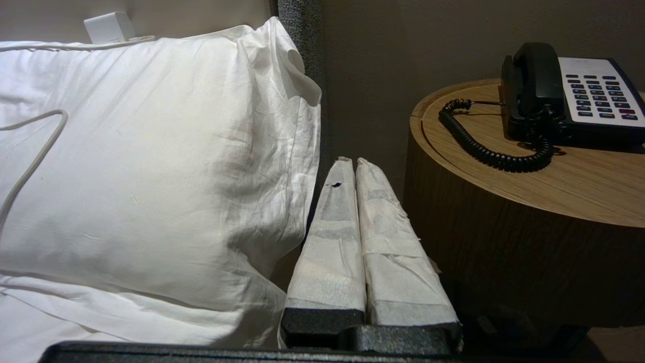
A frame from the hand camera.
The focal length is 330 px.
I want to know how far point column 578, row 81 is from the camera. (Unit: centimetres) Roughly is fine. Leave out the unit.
46
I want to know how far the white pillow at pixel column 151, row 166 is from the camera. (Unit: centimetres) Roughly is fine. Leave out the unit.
29
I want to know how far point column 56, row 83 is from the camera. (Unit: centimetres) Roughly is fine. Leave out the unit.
39
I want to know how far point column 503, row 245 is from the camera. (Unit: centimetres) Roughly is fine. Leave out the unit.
35
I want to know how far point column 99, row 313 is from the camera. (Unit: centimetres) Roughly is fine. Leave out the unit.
26
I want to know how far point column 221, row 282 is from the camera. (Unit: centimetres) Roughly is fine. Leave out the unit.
26
